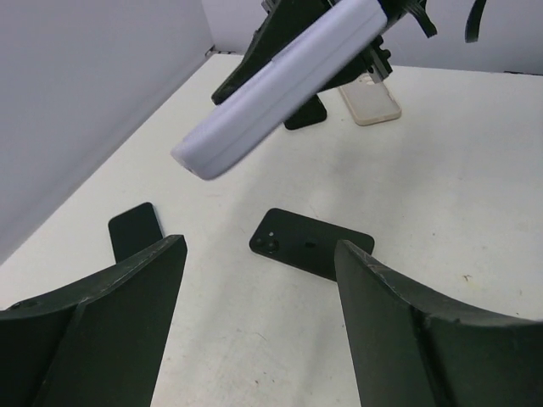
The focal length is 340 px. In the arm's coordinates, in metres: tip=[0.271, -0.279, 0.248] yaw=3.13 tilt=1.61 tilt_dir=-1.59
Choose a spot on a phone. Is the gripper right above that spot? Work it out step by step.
Phone: pixel (134, 229)
Going straight down, the gripper lands at: (307, 382)
Offset right in the image ≈ -0.232 m
Offset up in the image ≈ 0.201 m
Image right, in the arm's axes = (cos(yaw), sin(yaw)) = (cos(3.13), sin(3.13)) = (-1.000, 0.012)
Image up, in the arm's axes = (-sin(yaw), cos(yaw)) = (-0.012, -1.000)
Move = offset right × image right + offset up × image up = -0.232 × (-1.000, 0.012) + 0.201 × (-0.012, -1.000) = (0.230, -0.204) m
Target = tip + move = (0.271, -0.279) + (0.230, -0.204) = (0.501, -0.483) m
Distance to move = √(0.230² + (-0.204)²) = 0.307 m
Lined up (within 0.02 m)? 0.307 ≥ 0.02, so no
